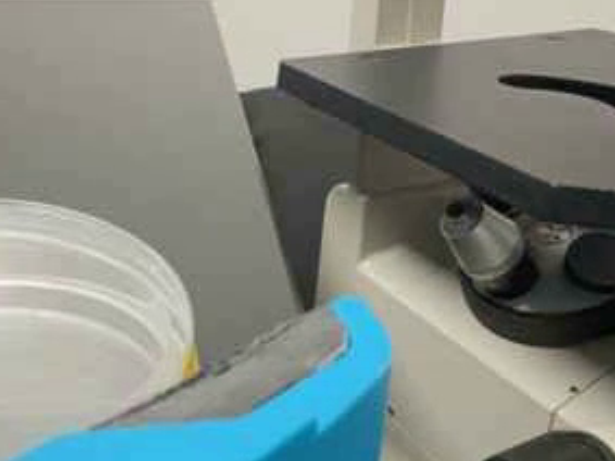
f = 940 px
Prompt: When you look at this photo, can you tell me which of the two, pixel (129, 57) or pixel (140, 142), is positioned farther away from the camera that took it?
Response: pixel (129, 57)

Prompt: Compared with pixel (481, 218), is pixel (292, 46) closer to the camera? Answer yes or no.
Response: no

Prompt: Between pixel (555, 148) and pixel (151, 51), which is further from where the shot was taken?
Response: pixel (151, 51)

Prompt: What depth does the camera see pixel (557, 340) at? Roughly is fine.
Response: ~0.35 meters

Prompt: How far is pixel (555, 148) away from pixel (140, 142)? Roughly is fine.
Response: ~0.16 meters

